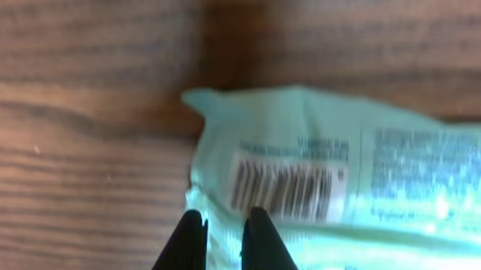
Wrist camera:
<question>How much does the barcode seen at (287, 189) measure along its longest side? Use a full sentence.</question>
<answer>Measured end to end, the barcode seen at (287, 189) is approximately 0.023m.</answer>
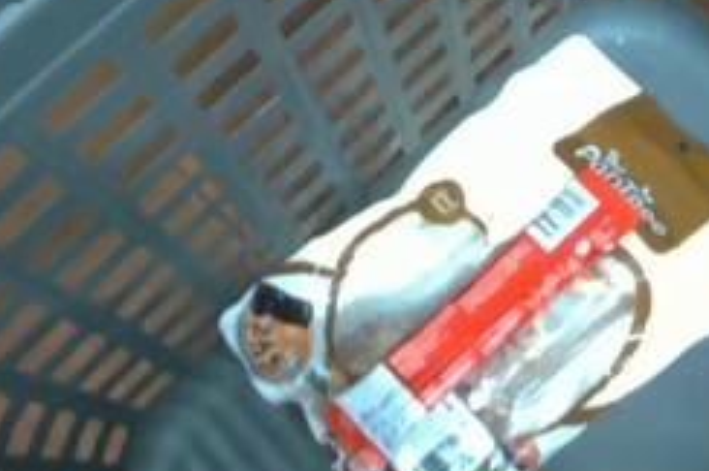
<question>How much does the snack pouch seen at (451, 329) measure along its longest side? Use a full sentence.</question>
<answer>Measured end to end, the snack pouch seen at (451, 329) is approximately 0.218m.</answer>
